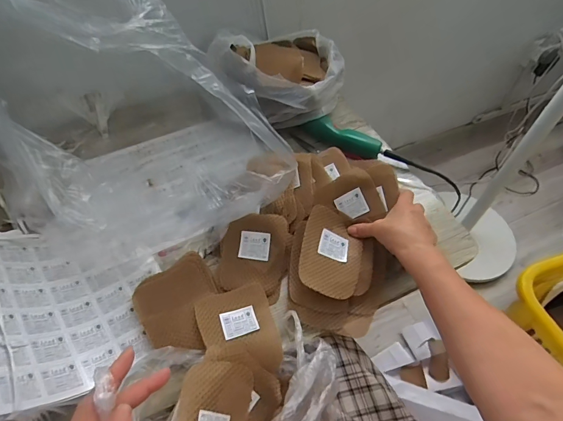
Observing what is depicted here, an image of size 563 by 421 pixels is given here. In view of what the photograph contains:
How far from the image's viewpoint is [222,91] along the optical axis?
49.1 centimetres

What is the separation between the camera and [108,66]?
71.7 cm

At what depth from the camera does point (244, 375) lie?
420 mm

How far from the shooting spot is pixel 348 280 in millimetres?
497

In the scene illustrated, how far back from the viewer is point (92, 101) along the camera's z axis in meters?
0.73

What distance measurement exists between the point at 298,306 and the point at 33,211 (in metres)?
0.41

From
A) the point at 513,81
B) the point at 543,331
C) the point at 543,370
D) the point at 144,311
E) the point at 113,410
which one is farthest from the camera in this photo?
the point at 513,81

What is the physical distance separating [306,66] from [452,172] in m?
0.92

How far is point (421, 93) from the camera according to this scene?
1.56m

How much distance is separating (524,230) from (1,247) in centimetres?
157.8

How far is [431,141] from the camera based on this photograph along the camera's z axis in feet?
5.26

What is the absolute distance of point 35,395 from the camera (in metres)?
0.37

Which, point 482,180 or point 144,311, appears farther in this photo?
point 482,180

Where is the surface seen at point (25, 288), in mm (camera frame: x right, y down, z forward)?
(-339, 104, 468)

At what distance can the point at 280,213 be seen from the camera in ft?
1.78

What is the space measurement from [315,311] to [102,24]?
0.42 m

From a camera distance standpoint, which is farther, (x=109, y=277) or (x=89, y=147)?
(x=89, y=147)

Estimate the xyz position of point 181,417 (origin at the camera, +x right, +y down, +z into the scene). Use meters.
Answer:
(-0.101, 0.210, 0.360)

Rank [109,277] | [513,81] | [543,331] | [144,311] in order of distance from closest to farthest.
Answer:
[144,311], [109,277], [543,331], [513,81]

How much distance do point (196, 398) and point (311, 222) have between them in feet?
0.87

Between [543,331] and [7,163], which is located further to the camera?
[543,331]

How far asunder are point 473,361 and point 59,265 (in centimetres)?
55.2

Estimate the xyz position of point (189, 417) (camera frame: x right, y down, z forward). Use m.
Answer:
(-0.094, 0.212, 0.363)
